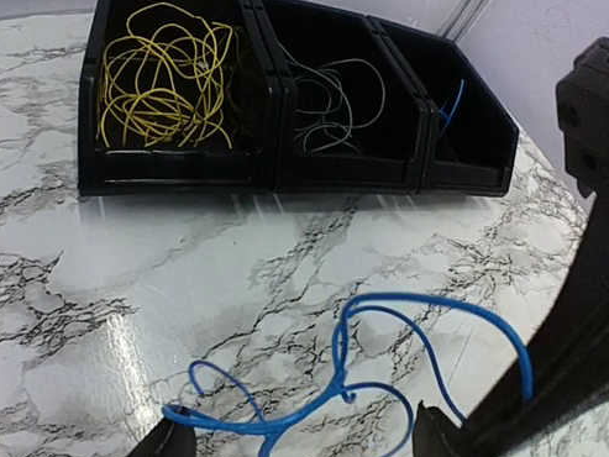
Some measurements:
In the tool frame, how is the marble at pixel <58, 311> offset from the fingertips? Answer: 0.135 m left, 0.045 m down and 0.096 m forward
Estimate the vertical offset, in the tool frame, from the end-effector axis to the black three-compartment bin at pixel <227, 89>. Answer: 0.045 m up
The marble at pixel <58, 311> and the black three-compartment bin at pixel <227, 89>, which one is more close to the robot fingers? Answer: the marble
